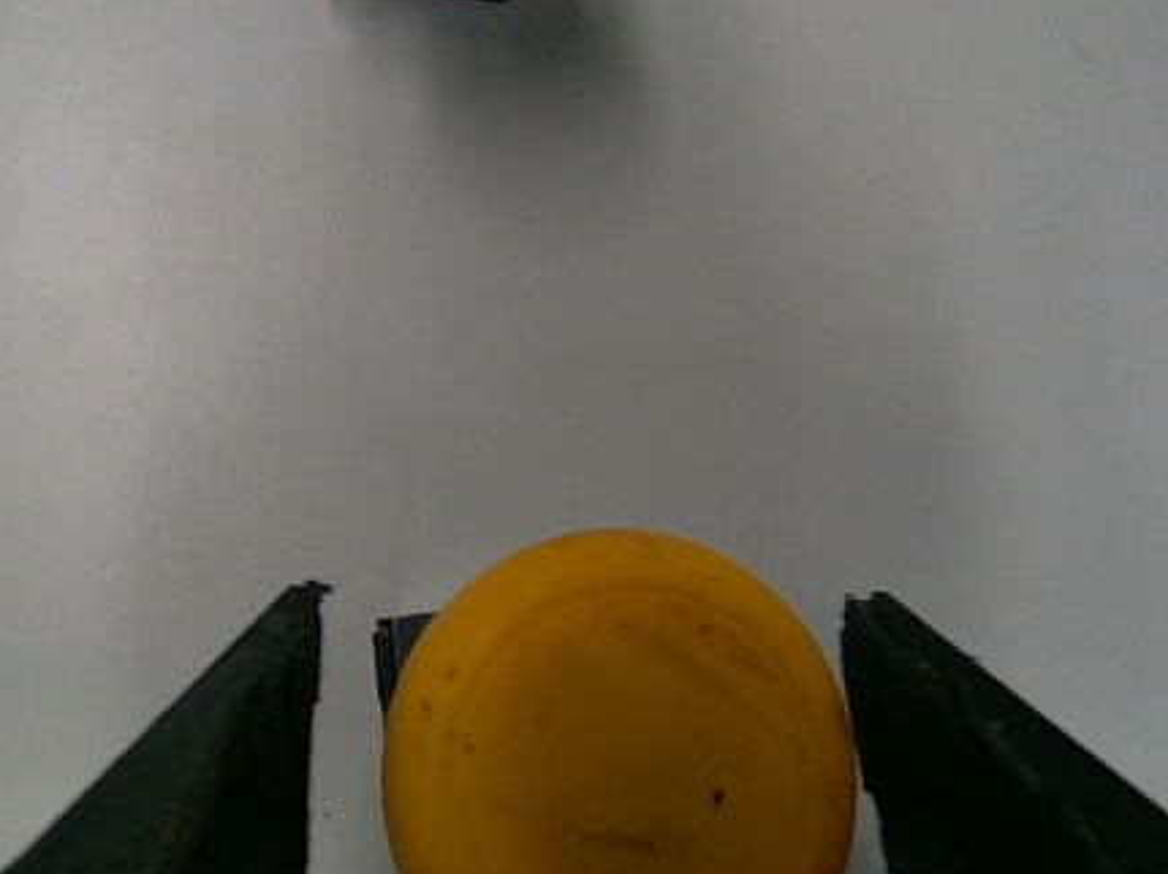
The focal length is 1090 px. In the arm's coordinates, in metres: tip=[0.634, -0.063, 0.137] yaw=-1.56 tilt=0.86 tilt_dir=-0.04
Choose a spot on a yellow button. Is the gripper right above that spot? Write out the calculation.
Yellow button: at (617, 774)
Going straight down, the gripper lands at: (561, 619)
Gap right in the image ≈ 0.002 m
Gap up in the image ≈ -0.013 m
Image right, in the arm's axes = (cos(yaw), sin(yaw)) = (cos(-1.56), sin(-1.56)) = (0.011, -1.000)
Image up, in the arm's axes = (-sin(yaw), cos(yaw)) = (1.000, 0.011)
Move = gap right * image right + gap up * image up = 0.002 * (0.011, -1.000) + (-0.013) * (1.000, 0.011) = (-0.013, -0.002) m
New position = tip + move = (0.634, -0.063) + (-0.013, -0.002) = (0.621, -0.065) m
Length of the move = sqrt((-0.013)^2 + (-0.002)^2) = 0.013 m
Lined up (within 0.02 m)? 0.013 < 0.02, so yes
